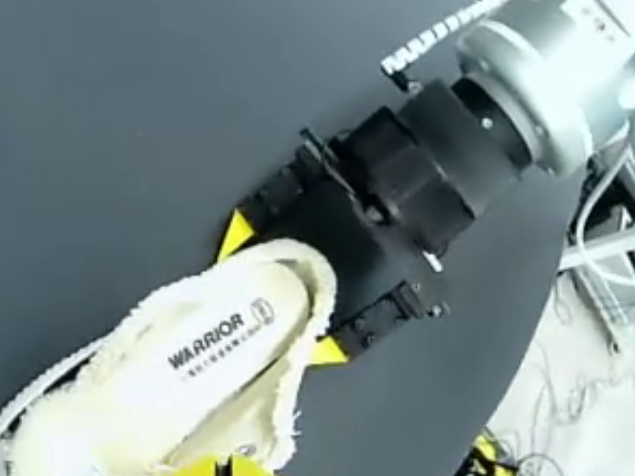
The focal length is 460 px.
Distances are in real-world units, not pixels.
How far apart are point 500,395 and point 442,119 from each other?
0.865ft

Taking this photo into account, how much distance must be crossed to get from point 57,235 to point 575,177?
0.59 m

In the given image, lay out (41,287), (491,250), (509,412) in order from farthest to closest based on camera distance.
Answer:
(509,412) → (491,250) → (41,287)

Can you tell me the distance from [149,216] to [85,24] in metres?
0.18

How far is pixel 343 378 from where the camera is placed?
309 millimetres

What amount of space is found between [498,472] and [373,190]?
111.1 cm

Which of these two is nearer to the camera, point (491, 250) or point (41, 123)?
point (41, 123)

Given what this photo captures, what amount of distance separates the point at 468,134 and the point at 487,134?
0.041 ft

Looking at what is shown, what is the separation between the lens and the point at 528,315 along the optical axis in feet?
1.35

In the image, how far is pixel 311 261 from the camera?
0.893ft

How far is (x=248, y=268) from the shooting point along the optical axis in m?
0.26

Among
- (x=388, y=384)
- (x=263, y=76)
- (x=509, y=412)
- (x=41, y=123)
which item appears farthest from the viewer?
(x=509, y=412)

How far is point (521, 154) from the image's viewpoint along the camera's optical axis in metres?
0.23

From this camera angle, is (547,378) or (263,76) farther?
(547,378)

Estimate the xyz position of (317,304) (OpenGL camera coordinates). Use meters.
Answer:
(0.000, -0.040, -0.271)

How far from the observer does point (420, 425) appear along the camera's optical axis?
32.5 cm

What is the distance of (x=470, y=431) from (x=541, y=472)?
1.41 meters

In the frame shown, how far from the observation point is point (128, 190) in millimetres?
284

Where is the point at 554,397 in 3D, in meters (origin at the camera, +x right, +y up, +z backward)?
(0.919, -0.550, -1.473)

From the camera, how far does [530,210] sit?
0.46 m

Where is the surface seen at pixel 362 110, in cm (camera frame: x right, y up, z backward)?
(4.2, 11.2, -39.2)

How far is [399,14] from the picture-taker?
1.542ft

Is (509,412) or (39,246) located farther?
(509,412)
